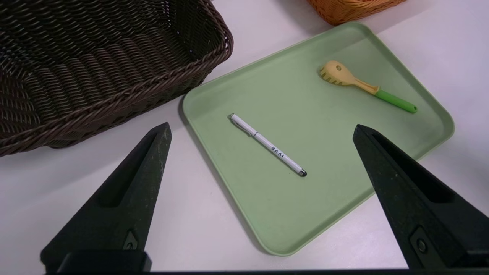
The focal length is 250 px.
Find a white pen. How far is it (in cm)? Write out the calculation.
Pixel: (267, 145)
Endpoints: (229, 115), (306, 175)
Span in pixels = sqrt((306 - 229)**2 + (175 - 115)**2) = 98 px
Physical span ~ 14.1 cm
Depth = focal length * physical span / span in pixels = 250 * 14.1 / 98 = 36.0 cm
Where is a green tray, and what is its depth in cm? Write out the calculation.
Pixel: (344, 160)
Endpoints: (264, 58), (368, 198)
Span in pixels = sqrt((368 - 264)**2 + (198 - 58)**2) = 174 px
Physical span ~ 27.2 cm
Depth = focal length * physical span / span in pixels = 250 * 27.2 / 174 = 39.1 cm
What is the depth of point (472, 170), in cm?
38.4
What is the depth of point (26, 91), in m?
0.34
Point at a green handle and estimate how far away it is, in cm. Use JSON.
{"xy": [396, 101], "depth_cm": 40.8}
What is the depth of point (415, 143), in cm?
39.1
